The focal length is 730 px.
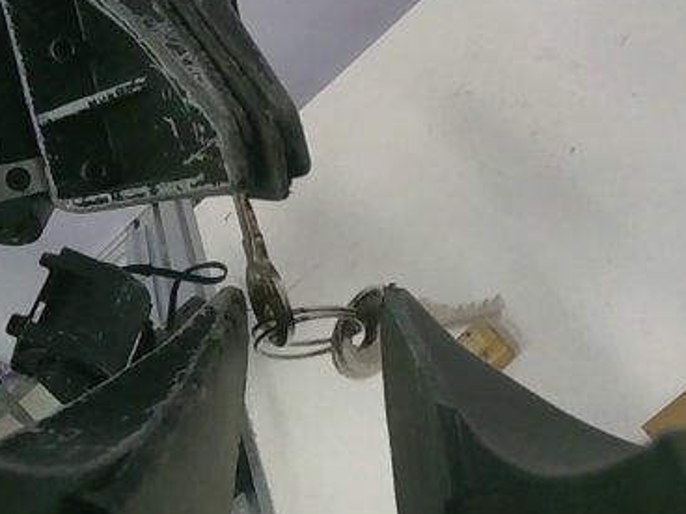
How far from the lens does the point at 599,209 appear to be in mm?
406

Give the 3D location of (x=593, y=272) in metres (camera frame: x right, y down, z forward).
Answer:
(0.131, 0.008, 0.385)

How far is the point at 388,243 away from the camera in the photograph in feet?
1.650

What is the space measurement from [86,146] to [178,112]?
5.1cm

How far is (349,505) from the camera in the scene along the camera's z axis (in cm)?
40.2

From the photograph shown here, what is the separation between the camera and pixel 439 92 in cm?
56.3

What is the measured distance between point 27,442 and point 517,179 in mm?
416

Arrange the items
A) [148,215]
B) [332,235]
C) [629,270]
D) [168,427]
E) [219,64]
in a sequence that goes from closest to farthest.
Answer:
1. [168,427]
2. [219,64]
3. [629,270]
4. [332,235]
5. [148,215]

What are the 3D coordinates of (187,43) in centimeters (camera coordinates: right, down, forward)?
(-2.9, -4.0, 13.2)

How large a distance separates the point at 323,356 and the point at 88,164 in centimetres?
32.3

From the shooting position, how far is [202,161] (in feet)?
0.430

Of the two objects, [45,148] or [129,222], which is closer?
[45,148]

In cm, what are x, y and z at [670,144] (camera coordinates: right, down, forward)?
(18.0, -6.2, 40.0)

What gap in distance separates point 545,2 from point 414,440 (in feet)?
1.698

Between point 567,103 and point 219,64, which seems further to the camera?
point 567,103

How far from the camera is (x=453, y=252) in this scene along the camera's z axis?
457 millimetres

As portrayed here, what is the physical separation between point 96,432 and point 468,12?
0.588m

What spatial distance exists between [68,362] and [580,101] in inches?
14.09

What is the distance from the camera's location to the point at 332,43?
0.749m

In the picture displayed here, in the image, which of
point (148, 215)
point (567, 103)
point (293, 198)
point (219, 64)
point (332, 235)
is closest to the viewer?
point (219, 64)

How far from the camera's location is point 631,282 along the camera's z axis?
36.9cm

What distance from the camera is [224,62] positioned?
0.129 metres

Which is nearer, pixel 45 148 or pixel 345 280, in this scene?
pixel 45 148
